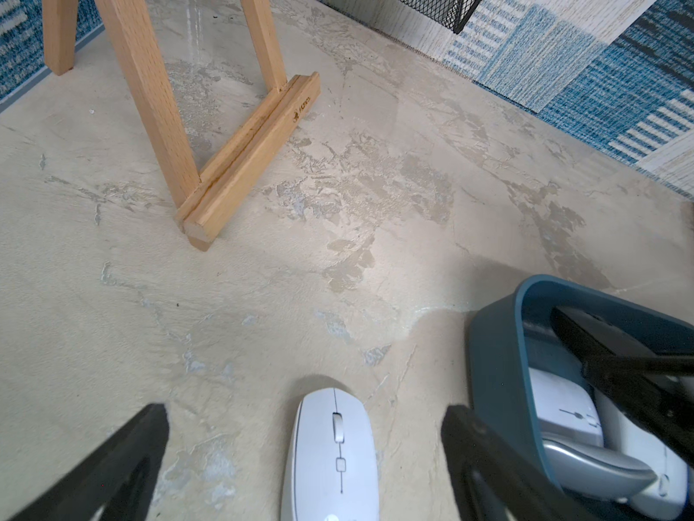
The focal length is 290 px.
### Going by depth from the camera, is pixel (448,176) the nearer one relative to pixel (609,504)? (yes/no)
No

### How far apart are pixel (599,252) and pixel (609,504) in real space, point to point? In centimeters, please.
27.0 cm

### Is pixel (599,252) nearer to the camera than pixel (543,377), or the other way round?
Pixel (543,377)

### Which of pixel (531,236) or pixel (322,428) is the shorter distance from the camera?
Pixel (322,428)

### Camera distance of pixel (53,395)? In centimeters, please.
15.4 cm

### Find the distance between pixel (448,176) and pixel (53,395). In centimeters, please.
40.8 cm

